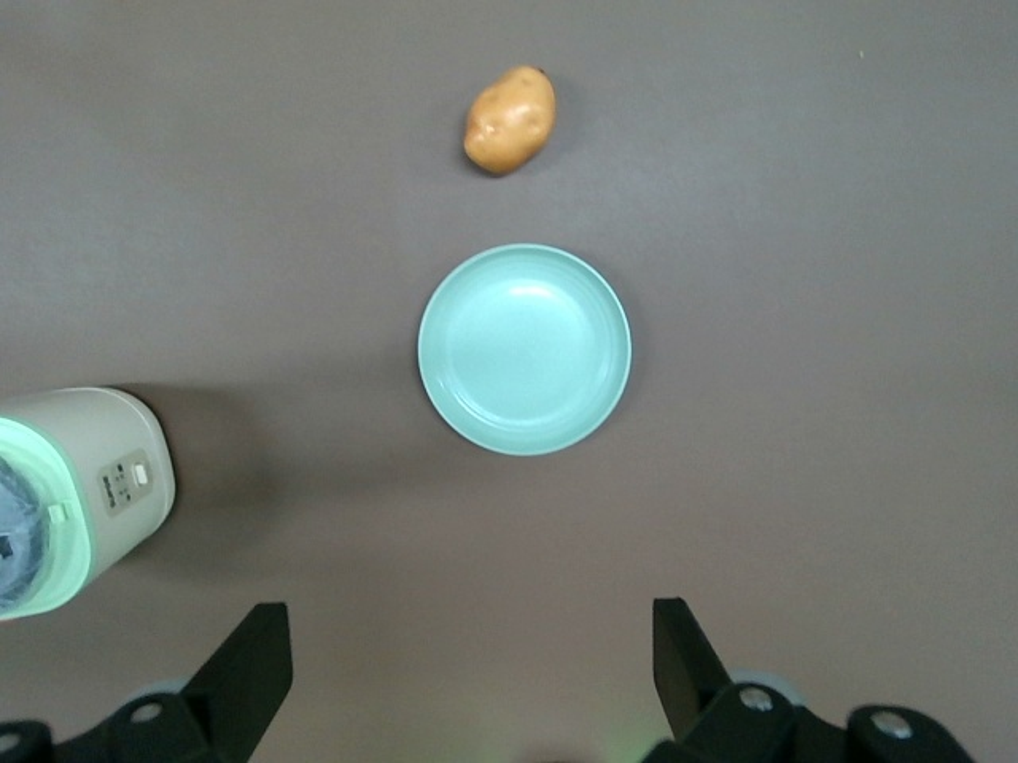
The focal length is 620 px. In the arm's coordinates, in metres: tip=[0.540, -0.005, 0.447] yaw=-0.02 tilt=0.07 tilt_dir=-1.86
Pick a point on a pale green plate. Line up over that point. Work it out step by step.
Pale green plate: pixel (525, 348)
Where the gripper would land: (516, 347)
Offset right in the image: about 0.009 m
Offset up in the image: about -0.002 m
Image right, in the arm's axes = (cos(yaw), sin(yaw)) = (cos(-0.02), sin(-0.02)) = (1.000, -0.020)
Image up, in the arm's axes = (-sin(yaw), cos(yaw)) = (0.020, 1.000)
Move = offset right * image right + offset up * image up = 0.009 * (1.000, -0.020) + (-0.002) * (0.020, 1.000) = (0.009, -0.002) m
New position = tip + move = (0.540, -0.005) + (0.009, -0.002) = (0.549, -0.007) m
Length of the move = sqrt(0.009^2 + (-0.002)^2) = 0.009 m
Lined up before the move (within 0.02 m)? 0.009 < 0.02, so yes
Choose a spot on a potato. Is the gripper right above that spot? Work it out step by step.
Potato: pixel (511, 120)
Where the gripper would land: (516, 347)
Offset right in the image: about 0.001 m
Offset up in the image: about 0.197 m
Image right, in the arm's axes = (cos(yaw), sin(yaw)) = (cos(-0.02), sin(-0.02)) = (1.000, -0.020)
Image up, in the arm's axes = (-sin(yaw), cos(yaw)) = (0.020, 1.000)
Move = offset right * image right + offset up * image up = 0.001 * (1.000, -0.020) + 0.197 * (0.020, 1.000) = (0.005, 0.197) m
New position = tip + move = (0.540, -0.005) + (0.005, 0.197) = (0.545, 0.192) m
Length of the move = sqrt(0.005^2 + 0.197^2) = 0.197 m
Lined up (within 0.02 m)? 0.197 >= 0.02, so no
